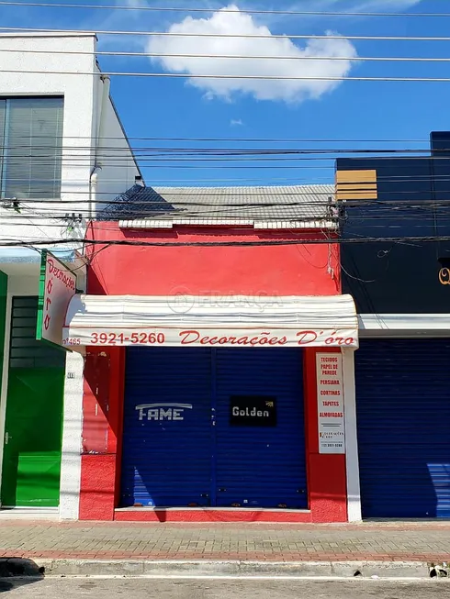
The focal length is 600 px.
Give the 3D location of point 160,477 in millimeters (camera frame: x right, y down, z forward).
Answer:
(-1138, 3132, 10477)

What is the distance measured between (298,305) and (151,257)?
113 inches

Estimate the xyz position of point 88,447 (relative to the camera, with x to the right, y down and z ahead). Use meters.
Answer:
(-2.34, 2.53, 10.21)

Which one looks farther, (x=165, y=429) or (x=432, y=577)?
(x=165, y=429)

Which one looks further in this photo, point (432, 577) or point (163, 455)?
point (163, 455)

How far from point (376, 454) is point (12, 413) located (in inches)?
261

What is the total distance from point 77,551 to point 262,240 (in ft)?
19.3

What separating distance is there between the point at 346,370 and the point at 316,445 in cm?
141

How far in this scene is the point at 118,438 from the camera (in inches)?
407

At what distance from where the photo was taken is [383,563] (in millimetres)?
7453

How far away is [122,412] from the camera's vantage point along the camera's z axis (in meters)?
10.6

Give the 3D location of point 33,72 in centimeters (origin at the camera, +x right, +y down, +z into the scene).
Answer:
(-359, -425, 1116)

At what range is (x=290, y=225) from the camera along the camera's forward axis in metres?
10.8

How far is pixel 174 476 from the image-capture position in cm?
1048

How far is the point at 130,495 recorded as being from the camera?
10.4 meters

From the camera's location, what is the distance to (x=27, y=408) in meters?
11.0

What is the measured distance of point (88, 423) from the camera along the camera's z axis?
10.3 m

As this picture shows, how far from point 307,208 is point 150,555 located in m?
6.96

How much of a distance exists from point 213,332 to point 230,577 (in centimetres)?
352

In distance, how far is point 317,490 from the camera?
10047mm

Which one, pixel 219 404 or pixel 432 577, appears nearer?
pixel 432 577
